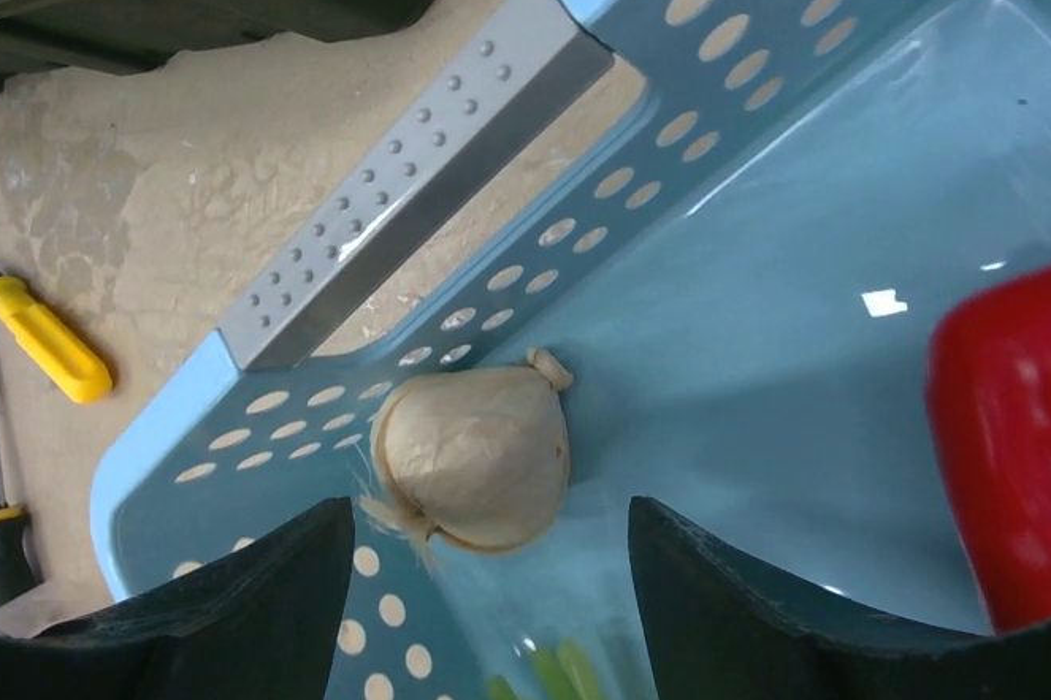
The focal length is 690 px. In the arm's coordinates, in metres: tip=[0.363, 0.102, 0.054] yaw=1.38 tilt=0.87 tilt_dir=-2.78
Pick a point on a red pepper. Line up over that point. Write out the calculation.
Red pepper: pixel (1040, 379)
Spot straight below the gripper: (501, 503)
Gap right in the picture: about 0.093 m
Gap up in the picture: about 0.032 m
Picture right, in the arm's axes = (cos(yaw), sin(yaw)) = (cos(1.38), sin(1.38)) = (0.190, 0.982)
Picture up, in the arm's axes = (-sin(yaw), cos(yaw)) = (-0.982, 0.190)
Move = gap right * picture right + gap up * picture up = 0.093 * (0.190, 0.982) + 0.032 * (-0.982, 0.190) = (-0.014, 0.097) m
Goal = tip + move = (0.363, 0.102) + (-0.014, 0.097) = (0.349, 0.199) m
Length of the move = sqrt((-0.014)^2 + 0.097^2) = 0.098 m
Lined up already (within 0.02 m)? 0.098 >= 0.02, so no
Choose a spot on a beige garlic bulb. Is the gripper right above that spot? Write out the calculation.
Beige garlic bulb: pixel (471, 463)
Spot straight below the gripper: (501, 503)
Gap right in the picture: about -0.004 m
Gap up in the picture: about 0.009 m
Picture right, in the arm's axes = (cos(yaw), sin(yaw)) = (cos(1.38), sin(1.38)) = (0.190, 0.982)
Picture up, in the arm's axes = (-sin(yaw), cos(yaw)) = (-0.982, 0.190)
Move = gap right * picture right + gap up * picture up = -0.004 * (0.190, 0.982) + 0.009 * (-0.982, 0.190) = (-0.010, -0.002) m
Goal = tip + move = (0.363, 0.102) + (-0.010, -0.002) = (0.353, 0.100) m
Length of the move = sqrt((-0.010)^2 + (-0.002)^2) = 0.010 m
Lined up (within 0.02 m)? 0.010 < 0.02, so yes
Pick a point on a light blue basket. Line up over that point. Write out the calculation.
Light blue basket: pixel (877, 146)
Spot straight below the gripper: (501, 503)
Gap right in the picture: about 0.072 m
Gap up in the picture: about 0.076 m
Picture right, in the arm's axes = (cos(yaw), sin(yaw)) = (cos(1.38), sin(1.38)) = (0.190, 0.982)
Picture up, in the arm's axes = (-sin(yaw), cos(yaw)) = (-0.982, 0.190)
Move = gap right * picture right + gap up * picture up = 0.072 * (0.190, 0.982) + 0.076 * (-0.982, 0.190) = (-0.061, 0.085) m
Goal = tip + move = (0.363, 0.102) + (-0.061, 0.085) = (0.302, 0.187) m
Length of the move = sqrt((-0.061)^2 + 0.085^2) = 0.105 m
Lined up already (within 0.02 m)? 0.105 >= 0.02, so no
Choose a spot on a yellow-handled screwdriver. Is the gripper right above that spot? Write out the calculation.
Yellow-handled screwdriver: pixel (65, 357)
Spot straight below the gripper: (501, 503)
Gap right in the picture: about -0.214 m
Gap up in the picture: about 0.026 m
Picture right, in the arm's axes = (cos(yaw), sin(yaw)) = (cos(1.38), sin(1.38)) = (0.190, 0.982)
Picture up, in the arm's axes = (-sin(yaw), cos(yaw)) = (-0.982, 0.190)
Move = gap right * picture right + gap up * picture up = -0.214 * (0.190, 0.982) + 0.026 * (-0.982, 0.190) = (-0.066, -0.205) m
Goal = tip + move = (0.363, 0.102) + (-0.066, -0.205) = (0.297, -0.103) m
Length of the move = sqrt((-0.066)^2 + (-0.205)^2) = 0.215 m
Lined up (within 0.02 m)? 0.215 >= 0.02, so no
